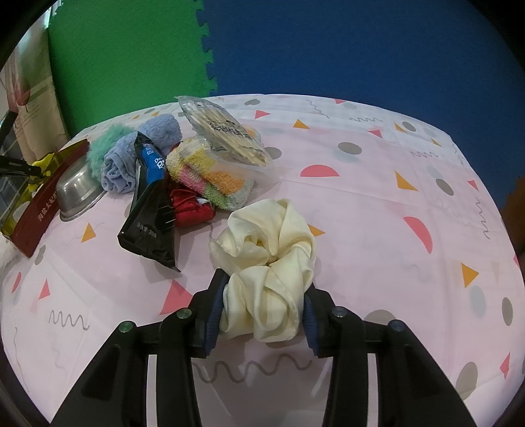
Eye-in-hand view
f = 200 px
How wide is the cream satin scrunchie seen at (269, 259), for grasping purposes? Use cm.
4.3 cm

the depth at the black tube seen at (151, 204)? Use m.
0.112 m

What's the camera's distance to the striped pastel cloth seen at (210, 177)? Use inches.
5.2 in

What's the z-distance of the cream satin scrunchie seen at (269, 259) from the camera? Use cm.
10.2 cm

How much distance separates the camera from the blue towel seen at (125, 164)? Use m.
0.166 m

